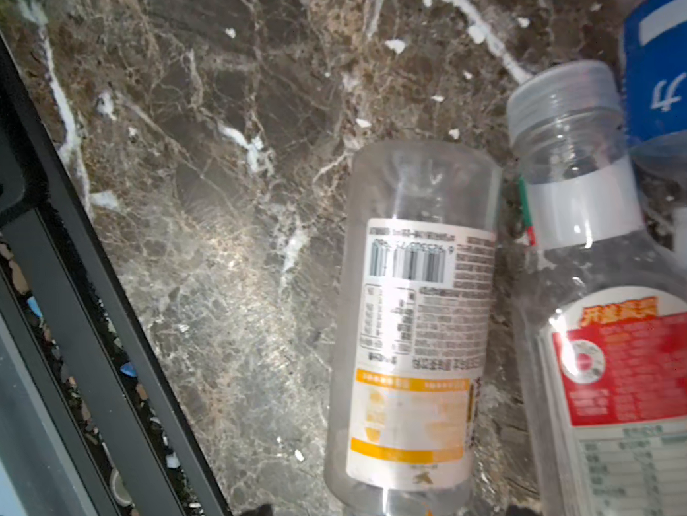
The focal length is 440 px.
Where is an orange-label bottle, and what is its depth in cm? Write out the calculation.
Location: (408, 351)
Endpoints: (332, 359), (482, 374)
Apparent span = √((482 - 332)² + (374 - 359)²) = 151 px
Real span ≈ 5.4 cm
Depth = focal length · real span / apparent span = 440 · 5.4 / 151 = 15.7 cm
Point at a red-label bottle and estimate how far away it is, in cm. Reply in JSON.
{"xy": [634, 365], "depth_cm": 13.7}
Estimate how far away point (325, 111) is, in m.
0.203
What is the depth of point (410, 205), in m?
0.147
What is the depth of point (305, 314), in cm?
20.7
